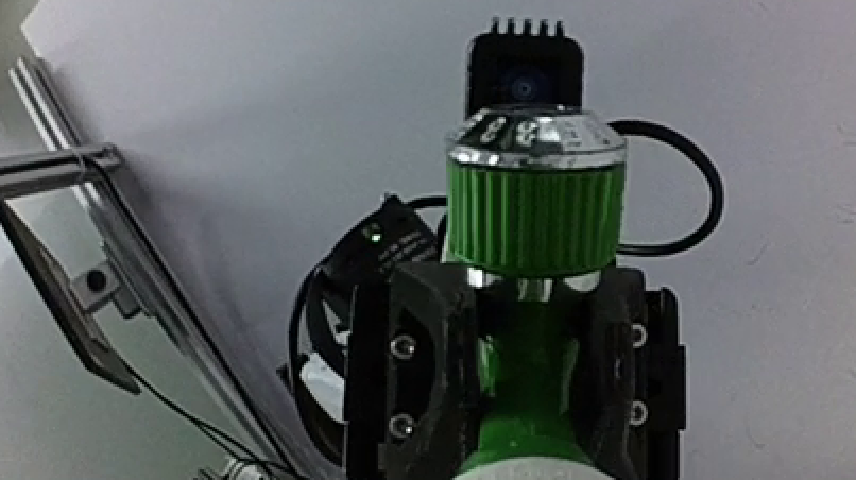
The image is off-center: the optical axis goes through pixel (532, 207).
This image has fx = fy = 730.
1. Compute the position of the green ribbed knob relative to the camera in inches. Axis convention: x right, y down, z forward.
(0.0, -0.3, 5.7)
